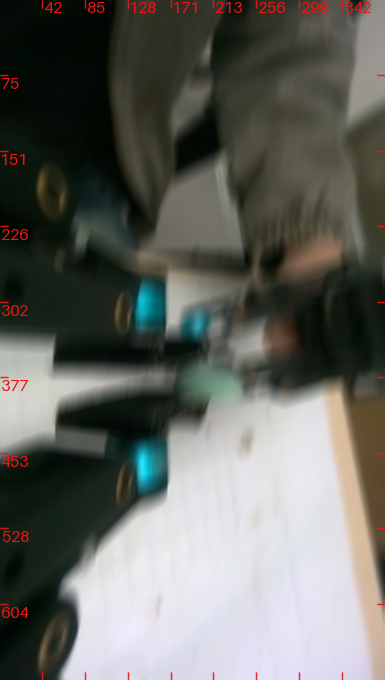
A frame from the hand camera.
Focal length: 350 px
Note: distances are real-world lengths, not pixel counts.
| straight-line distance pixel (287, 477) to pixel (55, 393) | 27.9 centimetres |
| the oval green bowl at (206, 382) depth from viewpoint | 9.4 centimetres |
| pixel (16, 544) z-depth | 4.5 centimetres |
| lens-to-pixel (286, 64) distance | 31.8 centimetres |
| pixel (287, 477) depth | 38.9 centimetres |
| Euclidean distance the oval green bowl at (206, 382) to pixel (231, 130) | 33.9 centimetres |
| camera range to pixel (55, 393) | 23.3 centimetres |
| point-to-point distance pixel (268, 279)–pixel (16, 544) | 17.9 centimetres |
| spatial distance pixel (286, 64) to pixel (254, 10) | 5.6 centimetres |
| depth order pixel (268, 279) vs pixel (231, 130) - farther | Pixel (231, 130) |
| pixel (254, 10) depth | 31.6 centimetres |
